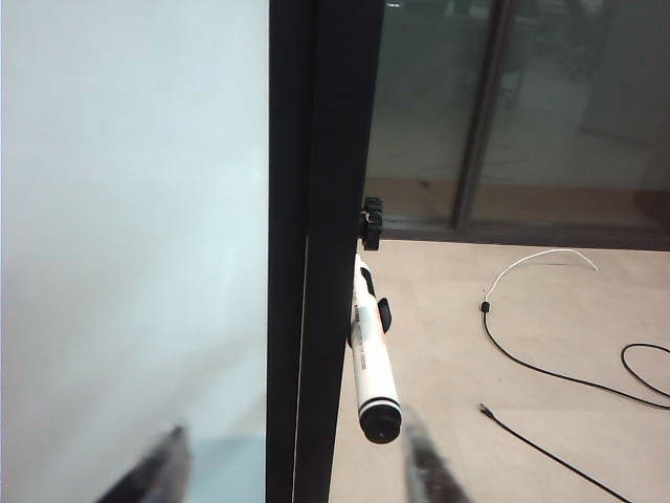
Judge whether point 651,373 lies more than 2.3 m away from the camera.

No.

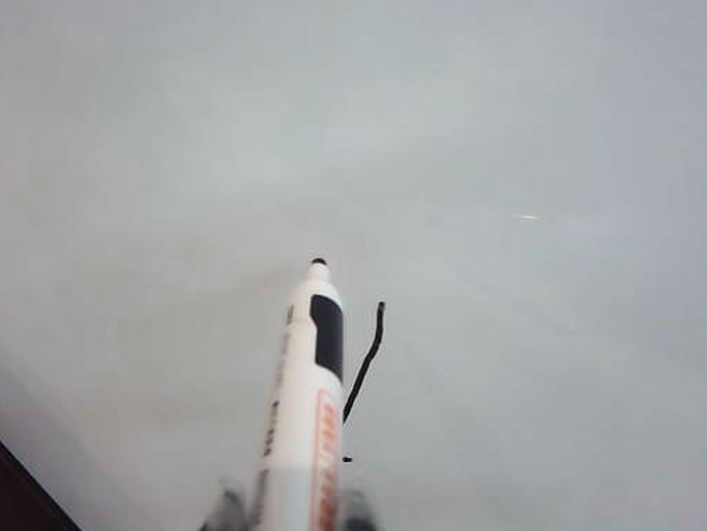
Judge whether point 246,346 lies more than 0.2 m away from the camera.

Yes.

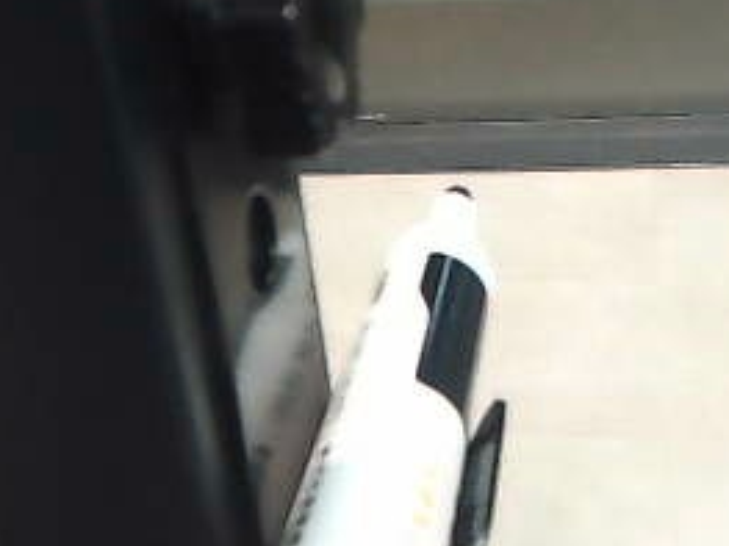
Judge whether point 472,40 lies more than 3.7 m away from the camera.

No.

